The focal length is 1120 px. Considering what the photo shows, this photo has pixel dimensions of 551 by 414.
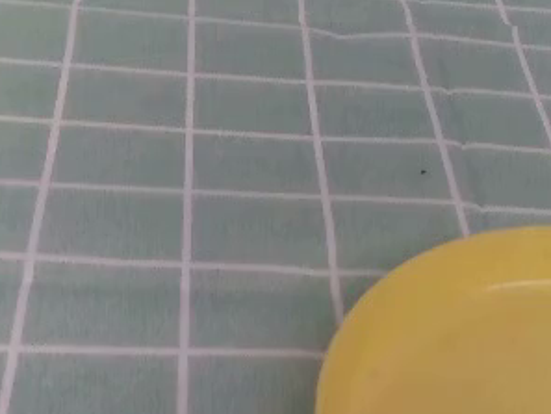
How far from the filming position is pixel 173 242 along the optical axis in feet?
1.236

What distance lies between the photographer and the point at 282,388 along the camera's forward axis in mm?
325

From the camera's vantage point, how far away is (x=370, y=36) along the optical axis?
505 millimetres

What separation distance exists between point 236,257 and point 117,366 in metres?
0.063

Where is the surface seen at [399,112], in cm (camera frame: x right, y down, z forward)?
(5.0, -3.8, 45.6)

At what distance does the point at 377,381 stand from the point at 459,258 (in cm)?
5.3

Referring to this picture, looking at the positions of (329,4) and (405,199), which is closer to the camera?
(405,199)

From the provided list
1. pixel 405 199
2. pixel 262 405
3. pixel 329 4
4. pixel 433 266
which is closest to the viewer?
pixel 262 405

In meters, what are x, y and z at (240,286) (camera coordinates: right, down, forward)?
(-0.011, 0.026, 0.360)

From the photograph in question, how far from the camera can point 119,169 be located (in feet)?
1.338

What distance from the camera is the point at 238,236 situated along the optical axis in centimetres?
38.2

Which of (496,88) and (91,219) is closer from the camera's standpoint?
(91,219)

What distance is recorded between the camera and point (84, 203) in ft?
1.281

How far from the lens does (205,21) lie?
0.500 m

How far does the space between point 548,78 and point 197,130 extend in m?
0.161

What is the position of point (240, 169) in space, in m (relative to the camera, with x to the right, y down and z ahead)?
(-0.013, -0.014, 0.414)

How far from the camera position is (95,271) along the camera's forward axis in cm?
36.2

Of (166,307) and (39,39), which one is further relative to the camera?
(39,39)

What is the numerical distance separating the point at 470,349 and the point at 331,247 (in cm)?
6.3

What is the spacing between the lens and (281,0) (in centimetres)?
52.2

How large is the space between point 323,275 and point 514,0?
0.777 feet

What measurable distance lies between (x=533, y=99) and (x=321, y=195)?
0.123 m

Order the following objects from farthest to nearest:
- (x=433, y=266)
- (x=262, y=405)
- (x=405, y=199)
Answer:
(x=405, y=199)
(x=433, y=266)
(x=262, y=405)
